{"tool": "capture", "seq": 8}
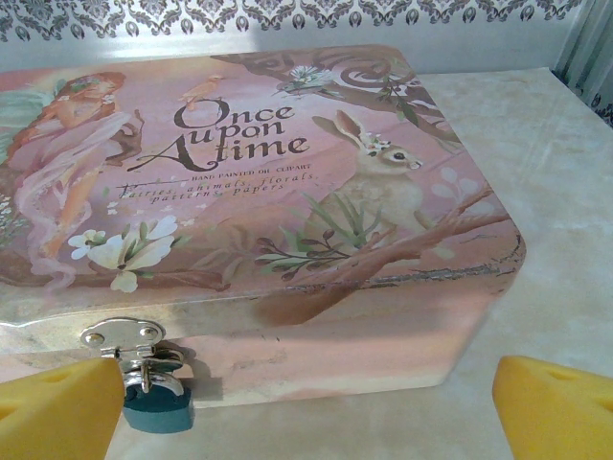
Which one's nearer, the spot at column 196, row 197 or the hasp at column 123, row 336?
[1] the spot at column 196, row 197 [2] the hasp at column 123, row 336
[2]
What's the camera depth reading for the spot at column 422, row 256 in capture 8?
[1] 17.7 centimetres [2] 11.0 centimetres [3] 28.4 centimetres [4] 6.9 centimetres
[2]
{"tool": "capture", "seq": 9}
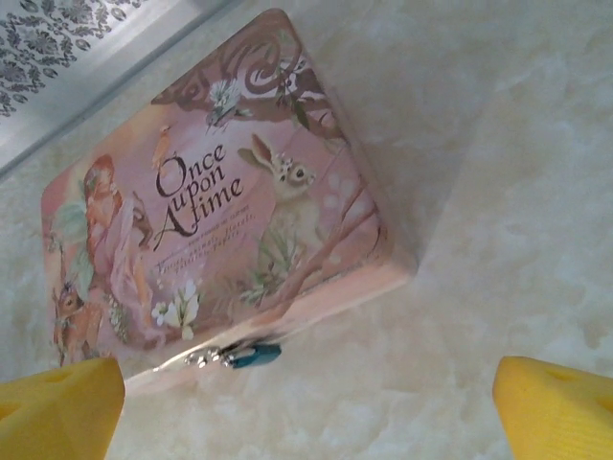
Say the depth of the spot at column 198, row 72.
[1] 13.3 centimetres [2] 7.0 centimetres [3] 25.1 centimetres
[3]
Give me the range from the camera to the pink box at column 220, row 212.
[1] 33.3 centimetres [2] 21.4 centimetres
[2]
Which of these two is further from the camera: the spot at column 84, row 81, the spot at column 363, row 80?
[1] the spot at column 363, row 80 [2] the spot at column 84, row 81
[2]
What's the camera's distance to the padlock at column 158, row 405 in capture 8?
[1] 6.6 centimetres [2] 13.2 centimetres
[2]
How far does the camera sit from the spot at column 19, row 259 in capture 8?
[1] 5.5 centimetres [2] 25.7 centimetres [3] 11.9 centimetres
[3]
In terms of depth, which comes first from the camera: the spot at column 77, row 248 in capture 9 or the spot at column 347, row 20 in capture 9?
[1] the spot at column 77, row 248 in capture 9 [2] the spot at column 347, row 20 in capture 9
[1]
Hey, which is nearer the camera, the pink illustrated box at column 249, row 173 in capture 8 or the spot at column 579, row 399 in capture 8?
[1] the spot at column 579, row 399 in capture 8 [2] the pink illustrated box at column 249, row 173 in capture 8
[1]
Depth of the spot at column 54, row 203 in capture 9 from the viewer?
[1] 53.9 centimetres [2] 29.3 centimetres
[2]
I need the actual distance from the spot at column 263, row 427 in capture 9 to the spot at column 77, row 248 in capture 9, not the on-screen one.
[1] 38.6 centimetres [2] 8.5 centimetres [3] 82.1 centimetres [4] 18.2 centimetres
[4]
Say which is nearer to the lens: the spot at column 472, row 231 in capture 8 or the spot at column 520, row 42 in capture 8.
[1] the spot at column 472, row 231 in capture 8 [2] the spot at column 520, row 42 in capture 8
[1]
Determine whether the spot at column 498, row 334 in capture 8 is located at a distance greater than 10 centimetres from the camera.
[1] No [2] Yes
[2]
